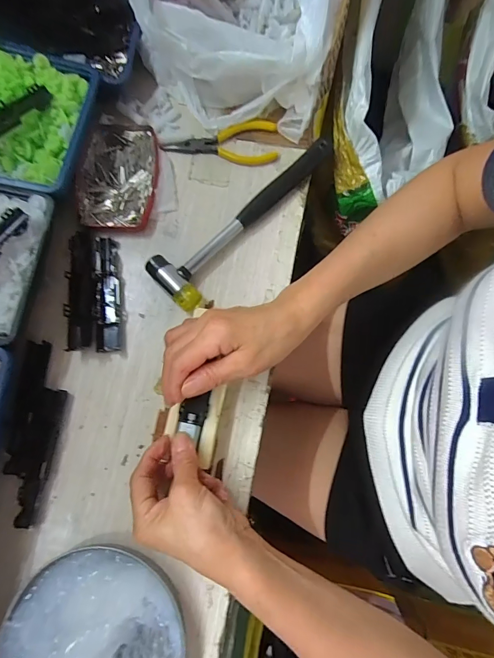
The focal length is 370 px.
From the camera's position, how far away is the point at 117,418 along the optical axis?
13.71 inches

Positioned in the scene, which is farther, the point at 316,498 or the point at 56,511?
the point at 316,498

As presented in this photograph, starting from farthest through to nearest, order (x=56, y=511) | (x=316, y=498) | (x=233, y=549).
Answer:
1. (x=316, y=498)
2. (x=56, y=511)
3. (x=233, y=549)

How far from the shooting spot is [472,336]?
0.253 m

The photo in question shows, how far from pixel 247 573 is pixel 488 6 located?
677 millimetres

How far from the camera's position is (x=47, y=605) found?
296 mm

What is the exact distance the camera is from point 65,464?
0.339 metres

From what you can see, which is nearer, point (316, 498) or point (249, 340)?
point (249, 340)

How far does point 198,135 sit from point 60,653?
0.487 meters

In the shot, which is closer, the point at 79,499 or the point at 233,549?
the point at 233,549

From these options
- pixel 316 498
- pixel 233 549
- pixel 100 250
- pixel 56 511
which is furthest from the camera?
pixel 316 498

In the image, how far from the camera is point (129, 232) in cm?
38.6

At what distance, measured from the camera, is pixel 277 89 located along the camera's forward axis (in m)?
0.379

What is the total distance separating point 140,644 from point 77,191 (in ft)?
1.390

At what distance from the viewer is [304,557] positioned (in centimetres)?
46.5

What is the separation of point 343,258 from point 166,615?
1.072 feet

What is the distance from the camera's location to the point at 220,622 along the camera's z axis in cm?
30.6

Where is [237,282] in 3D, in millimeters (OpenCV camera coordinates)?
(-9, -47, 375)

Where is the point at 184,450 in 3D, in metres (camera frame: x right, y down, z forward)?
(-0.051, 0.099, 0.300)

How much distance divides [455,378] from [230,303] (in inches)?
8.08

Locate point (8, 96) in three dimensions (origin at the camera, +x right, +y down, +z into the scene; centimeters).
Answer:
(-23.0, -22.5, 35.8)

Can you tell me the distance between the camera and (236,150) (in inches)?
15.82

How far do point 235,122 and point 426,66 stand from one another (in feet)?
0.976
